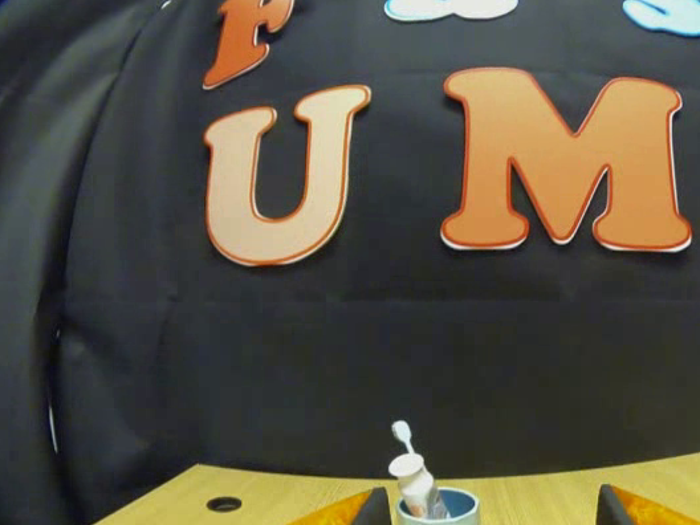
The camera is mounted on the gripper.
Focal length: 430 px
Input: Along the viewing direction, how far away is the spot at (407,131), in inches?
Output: 25.0
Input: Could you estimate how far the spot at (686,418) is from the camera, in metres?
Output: 0.508
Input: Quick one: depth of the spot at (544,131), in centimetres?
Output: 58.0
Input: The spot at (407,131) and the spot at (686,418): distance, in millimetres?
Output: 731
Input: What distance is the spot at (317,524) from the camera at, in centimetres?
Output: 11.1
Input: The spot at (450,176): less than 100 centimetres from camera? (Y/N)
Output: Y
